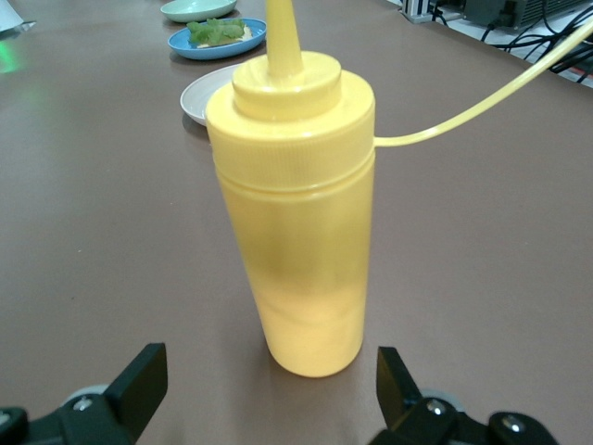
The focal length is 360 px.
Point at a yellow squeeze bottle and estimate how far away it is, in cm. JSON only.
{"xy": [295, 213], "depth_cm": 12.3}
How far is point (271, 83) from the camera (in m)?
0.11
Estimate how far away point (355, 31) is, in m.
0.70
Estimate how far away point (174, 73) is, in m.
0.63
